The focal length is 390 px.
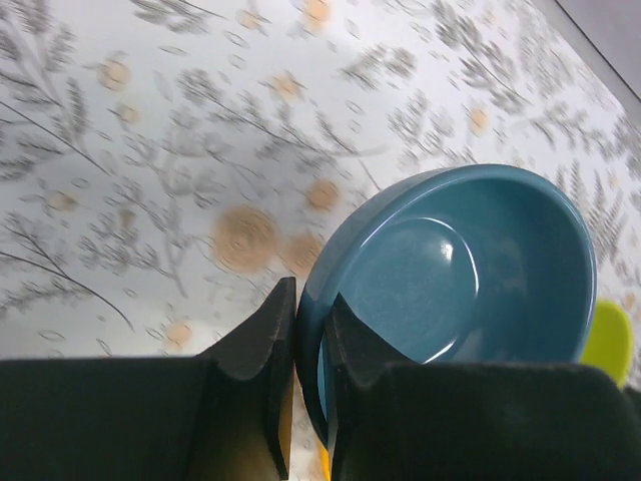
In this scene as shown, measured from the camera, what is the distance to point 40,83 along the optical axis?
180 mm

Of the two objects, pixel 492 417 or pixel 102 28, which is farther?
pixel 102 28

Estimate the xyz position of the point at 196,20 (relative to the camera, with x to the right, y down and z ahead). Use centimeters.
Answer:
(-6.0, -11.5, 20.1)

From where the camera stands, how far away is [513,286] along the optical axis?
0.17 metres

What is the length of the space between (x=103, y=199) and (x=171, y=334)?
0.271 feet

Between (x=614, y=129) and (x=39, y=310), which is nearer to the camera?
(x=39, y=310)

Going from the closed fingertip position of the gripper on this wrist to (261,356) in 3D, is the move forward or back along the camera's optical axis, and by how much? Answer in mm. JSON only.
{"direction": "back", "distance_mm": 70}

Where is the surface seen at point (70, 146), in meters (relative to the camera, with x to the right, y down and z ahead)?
(-0.118, -0.047, 0.189)

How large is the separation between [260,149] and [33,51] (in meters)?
0.11

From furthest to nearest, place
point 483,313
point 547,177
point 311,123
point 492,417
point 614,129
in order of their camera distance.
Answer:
point 614,129
point 547,177
point 311,123
point 483,313
point 492,417

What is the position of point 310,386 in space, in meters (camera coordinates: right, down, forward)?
(0.000, 0.042, 0.117)

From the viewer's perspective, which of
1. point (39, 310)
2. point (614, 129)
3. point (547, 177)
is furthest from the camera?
point (614, 129)

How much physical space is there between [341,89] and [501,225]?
134mm

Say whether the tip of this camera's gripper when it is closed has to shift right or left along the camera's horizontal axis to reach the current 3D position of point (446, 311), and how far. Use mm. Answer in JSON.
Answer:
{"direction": "right", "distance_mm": 60}

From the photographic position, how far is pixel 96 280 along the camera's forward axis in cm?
20.5

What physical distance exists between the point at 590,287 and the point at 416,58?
0.18 m

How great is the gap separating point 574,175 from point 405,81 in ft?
0.62

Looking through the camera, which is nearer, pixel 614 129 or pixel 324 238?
pixel 324 238

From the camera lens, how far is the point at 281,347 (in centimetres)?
8.8

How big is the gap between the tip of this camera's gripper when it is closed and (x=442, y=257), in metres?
0.06

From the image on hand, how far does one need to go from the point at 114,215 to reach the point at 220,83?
0.09 m

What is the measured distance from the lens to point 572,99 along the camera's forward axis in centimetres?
31.5

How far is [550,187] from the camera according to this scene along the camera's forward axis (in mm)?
127

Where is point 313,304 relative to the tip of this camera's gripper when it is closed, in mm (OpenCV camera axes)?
(2, -1, -38)

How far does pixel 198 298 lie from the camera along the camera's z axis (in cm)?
22.7

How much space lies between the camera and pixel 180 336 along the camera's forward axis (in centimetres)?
22.7

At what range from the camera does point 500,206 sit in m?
0.15
